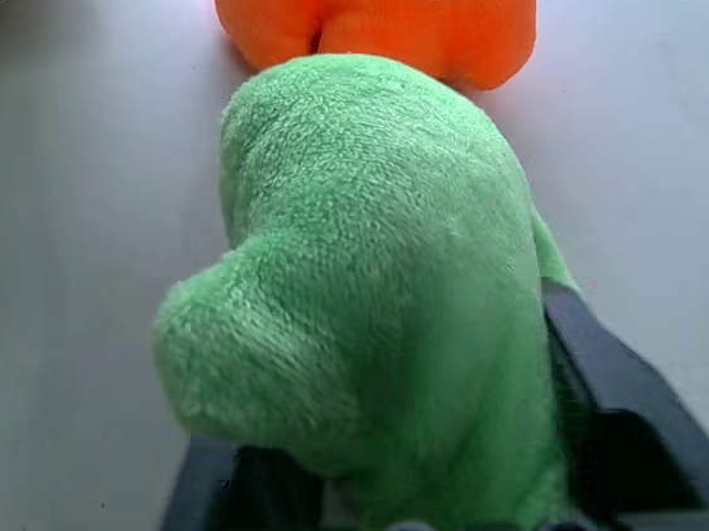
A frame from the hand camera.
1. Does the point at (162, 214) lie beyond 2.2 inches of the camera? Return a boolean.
true
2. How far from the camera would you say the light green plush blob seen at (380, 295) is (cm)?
about 5.6 centimeters
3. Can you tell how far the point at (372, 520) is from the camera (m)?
about 0.066 meters
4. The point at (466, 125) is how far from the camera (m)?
about 0.075 meters
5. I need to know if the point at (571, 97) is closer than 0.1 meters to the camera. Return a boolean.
false
